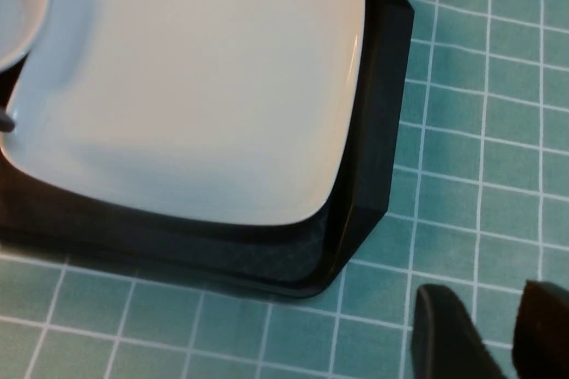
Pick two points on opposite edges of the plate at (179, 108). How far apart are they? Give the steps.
True size ≈ 24.5 cm
Opposite edges: (8, 106), (352, 106)
Apparent size = 352 − 8 = 344 px
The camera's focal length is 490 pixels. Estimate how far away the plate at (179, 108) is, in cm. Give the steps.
Distance = focal length × true size ÷ apparent size = 490 × 24.5 ÷ 344 = 34.9 cm
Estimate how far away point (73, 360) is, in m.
0.32
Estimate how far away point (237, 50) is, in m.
0.40
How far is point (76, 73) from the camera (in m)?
0.38
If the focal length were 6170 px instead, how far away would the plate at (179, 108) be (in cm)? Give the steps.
Distance = focal length × true size ÷ apparent size = 6170 × 24.5 ÷ 344 = 439.4 cm
